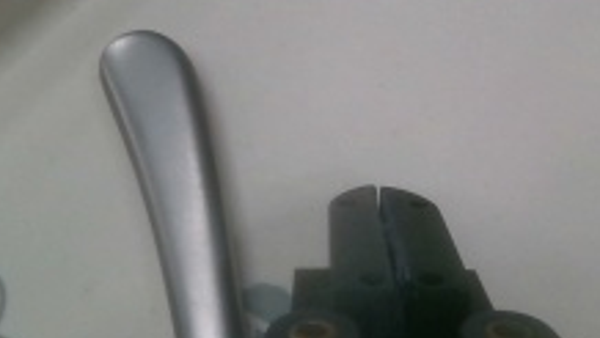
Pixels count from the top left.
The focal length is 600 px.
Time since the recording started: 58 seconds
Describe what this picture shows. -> A dark gripper with its fingers close together reaches over a pale surface, beside a rounded, silver metal handle.
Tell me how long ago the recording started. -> 58 seconds
What's the length of the vector from the surface at (155, 28) to the metal cutlery handle near (180, 212)? A rough figure will do. -> 4 cm.
does the camera sit more than 9 cm from the surface at (524, 6)
(Y/N) -> Y.
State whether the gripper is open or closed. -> The gripper is almost fully closed, with only a narrow gap between its fingers.
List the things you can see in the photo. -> There is a smooth silver metal handle, a dark two-fingered gripper and a pale surface with some grey-green round marks.
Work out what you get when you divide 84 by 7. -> 84 divided by 7 is 12.
